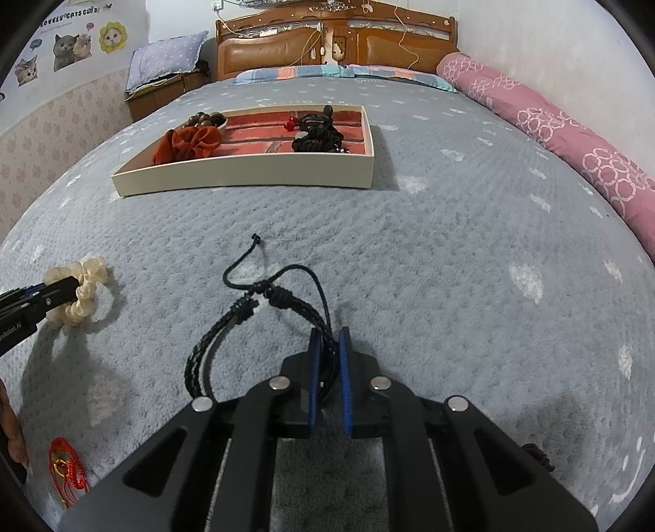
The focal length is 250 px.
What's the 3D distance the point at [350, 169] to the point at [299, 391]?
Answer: It's about 0.193 m.
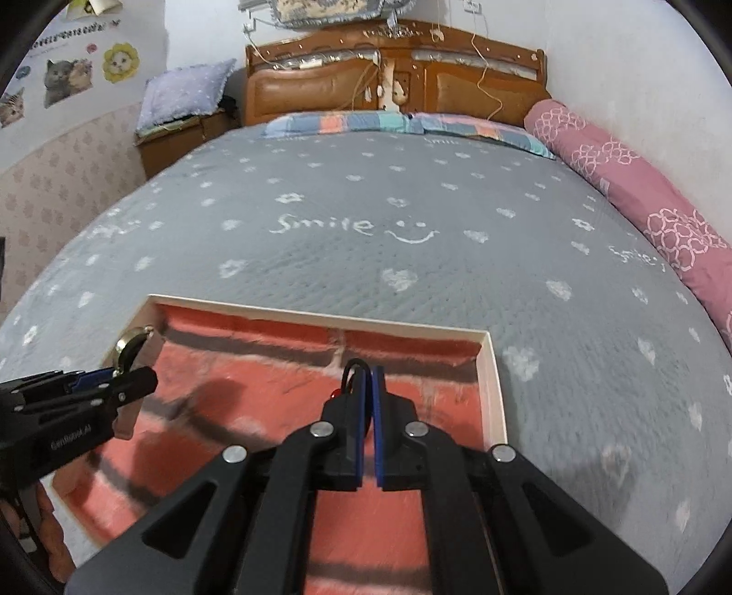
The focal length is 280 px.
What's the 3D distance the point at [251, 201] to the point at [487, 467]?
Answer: It's about 0.541 m.
